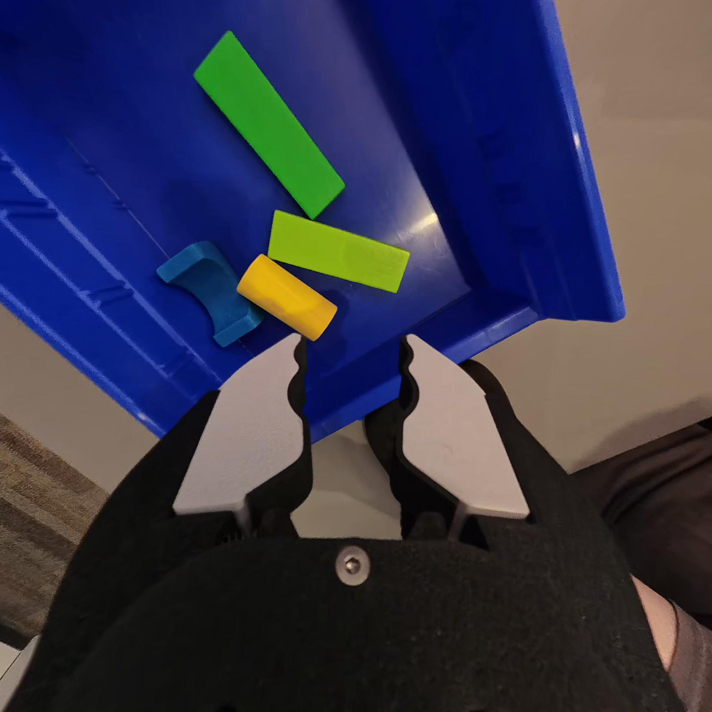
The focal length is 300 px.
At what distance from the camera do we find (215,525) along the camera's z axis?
58mm

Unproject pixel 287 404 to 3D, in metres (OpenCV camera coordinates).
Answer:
(-0.020, 0.014, 0.087)

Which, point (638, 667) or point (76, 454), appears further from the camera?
point (76, 454)

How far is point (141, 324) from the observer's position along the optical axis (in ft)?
0.531

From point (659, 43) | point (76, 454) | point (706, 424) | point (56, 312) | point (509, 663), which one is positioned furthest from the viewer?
point (706, 424)

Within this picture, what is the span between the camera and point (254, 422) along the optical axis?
0.081 m

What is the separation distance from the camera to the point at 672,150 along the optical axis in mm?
197

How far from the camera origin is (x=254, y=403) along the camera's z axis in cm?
8.7

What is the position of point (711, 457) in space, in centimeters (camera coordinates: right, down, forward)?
(40.1, 11.5, 33.7)

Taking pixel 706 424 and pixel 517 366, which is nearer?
pixel 517 366

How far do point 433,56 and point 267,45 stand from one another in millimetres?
94

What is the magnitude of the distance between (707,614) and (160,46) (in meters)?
0.585

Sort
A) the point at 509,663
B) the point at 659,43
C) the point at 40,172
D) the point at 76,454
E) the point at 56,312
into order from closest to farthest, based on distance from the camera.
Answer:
the point at 509,663, the point at 56,312, the point at 40,172, the point at 659,43, the point at 76,454

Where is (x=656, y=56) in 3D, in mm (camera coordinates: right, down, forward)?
(178, -177, 176)

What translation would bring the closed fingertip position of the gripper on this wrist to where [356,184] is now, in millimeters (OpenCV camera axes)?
(1, -104, 50)

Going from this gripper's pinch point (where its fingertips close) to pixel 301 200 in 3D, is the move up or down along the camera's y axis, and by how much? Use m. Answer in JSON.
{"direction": "up", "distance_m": 0.087}

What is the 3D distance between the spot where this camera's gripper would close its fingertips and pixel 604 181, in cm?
21.0

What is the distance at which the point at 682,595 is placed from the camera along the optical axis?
0.940 feet

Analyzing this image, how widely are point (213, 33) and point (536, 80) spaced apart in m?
0.171

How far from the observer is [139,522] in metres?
0.058

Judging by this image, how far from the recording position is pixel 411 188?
19.8 cm

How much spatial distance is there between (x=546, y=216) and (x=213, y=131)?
0.191 metres

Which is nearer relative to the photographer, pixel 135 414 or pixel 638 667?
pixel 638 667

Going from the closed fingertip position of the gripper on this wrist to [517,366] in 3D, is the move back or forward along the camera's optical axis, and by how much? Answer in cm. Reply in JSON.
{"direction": "forward", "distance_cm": 11.4}

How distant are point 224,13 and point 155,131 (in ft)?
0.236

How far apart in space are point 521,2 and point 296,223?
0.132m

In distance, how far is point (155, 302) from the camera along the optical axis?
176 millimetres
